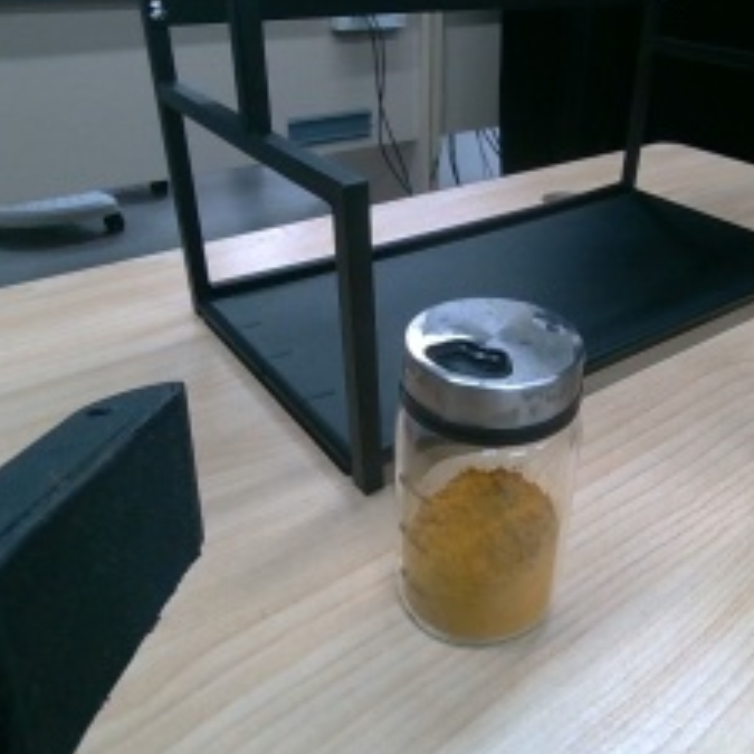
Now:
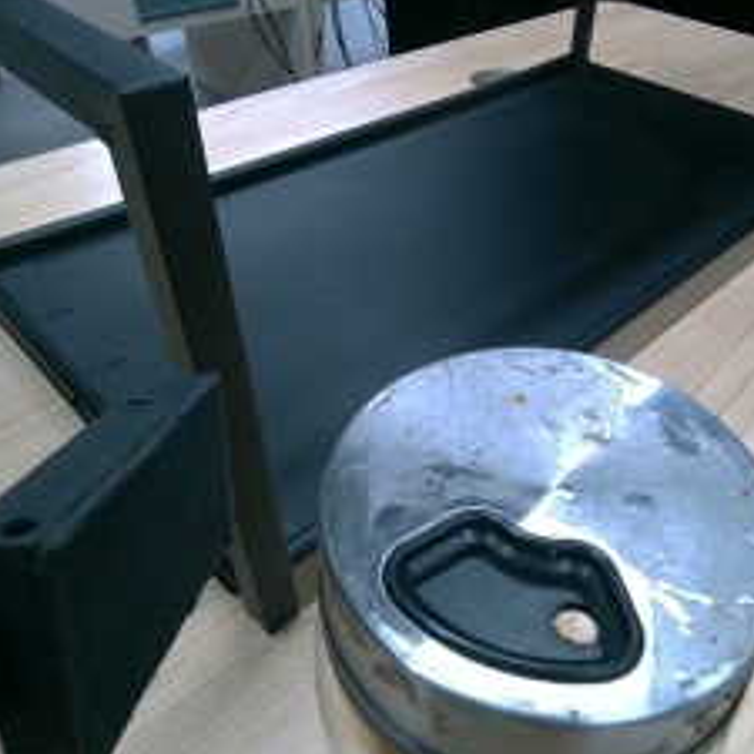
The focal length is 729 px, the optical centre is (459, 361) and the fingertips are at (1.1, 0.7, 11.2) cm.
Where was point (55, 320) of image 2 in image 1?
[249, 329]
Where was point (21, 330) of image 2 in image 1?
[229, 334]
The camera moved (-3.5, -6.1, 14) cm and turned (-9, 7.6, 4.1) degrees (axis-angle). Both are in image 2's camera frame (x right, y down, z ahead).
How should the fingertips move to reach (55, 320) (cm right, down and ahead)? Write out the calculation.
In image 1: (249, 329)
Lens distortion: small
Corrected for the turn = (249, 329) rotated by (9, -7.6, -4.1) degrees = (128, 228)
Disparity in y = 228 − 320 = -92 px
Pixels from centre = 228 − 361 = -133 px
Depth = (focal length × move down − pixels from centre × move ahead) ÷ disparity = (729 × (-6.1) − (-133) × 14) ÷ (-92) = (-4446.9 − (-1862)) ÷ (-92) = -2584.9 ÷ (-92) = 28.1 cm
Right of the camera ≈ -15.7 cm
Down from the camera ≈ -1.6 cm
Offset = (right, down, depth) − fingertips = (-15.7, -1.6, 28.1) − (1.1, 0.7, 11.2) = (-16.8, -2.3, 16.9) cm
Would closing now pinch that exact spot? no
